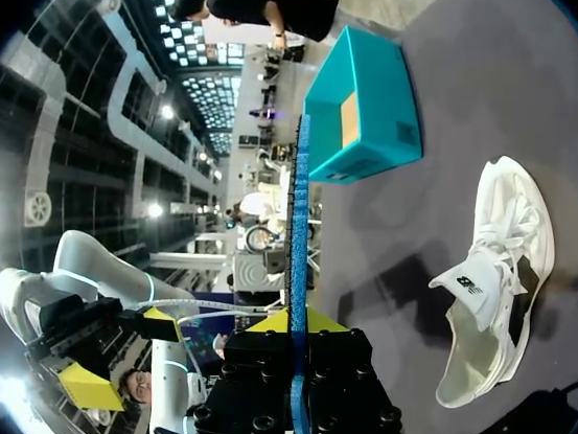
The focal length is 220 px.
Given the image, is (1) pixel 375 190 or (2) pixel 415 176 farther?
(1) pixel 375 190

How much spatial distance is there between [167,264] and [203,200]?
2494 millimetres

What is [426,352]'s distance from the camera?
287 mm

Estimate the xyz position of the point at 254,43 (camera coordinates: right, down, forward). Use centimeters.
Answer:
(-100.9, -481.5, 465.3)

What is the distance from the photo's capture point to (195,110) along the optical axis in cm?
682.0

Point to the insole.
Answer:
(299, 232)

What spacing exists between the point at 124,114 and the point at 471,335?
21.731 feet

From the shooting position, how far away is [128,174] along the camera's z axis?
469.9 centimetres

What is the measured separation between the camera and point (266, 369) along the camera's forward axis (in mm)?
65

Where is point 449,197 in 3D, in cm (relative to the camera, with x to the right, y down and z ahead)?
(25.9, -3.6, 28.7)

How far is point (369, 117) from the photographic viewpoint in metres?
0.323

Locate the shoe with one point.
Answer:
(498, 284)

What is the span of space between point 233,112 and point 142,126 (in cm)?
307.0

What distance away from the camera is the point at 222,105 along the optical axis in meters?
6.732

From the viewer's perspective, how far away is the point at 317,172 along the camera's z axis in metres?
0.552

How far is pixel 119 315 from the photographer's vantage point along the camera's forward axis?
0.152m

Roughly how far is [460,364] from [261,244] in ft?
10.466

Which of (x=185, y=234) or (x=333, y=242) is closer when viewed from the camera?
(x=333, y=242)

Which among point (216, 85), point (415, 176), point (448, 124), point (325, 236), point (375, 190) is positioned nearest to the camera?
point (448, 124)
